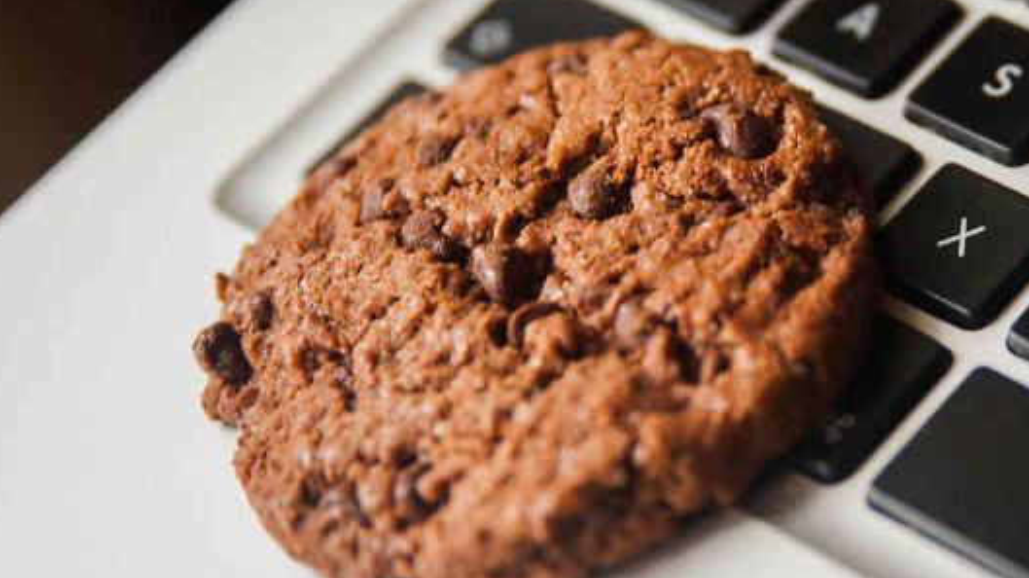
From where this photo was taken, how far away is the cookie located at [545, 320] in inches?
About 10.8 inches.

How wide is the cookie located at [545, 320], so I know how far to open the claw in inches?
About 2.7 inches, judging by the image.

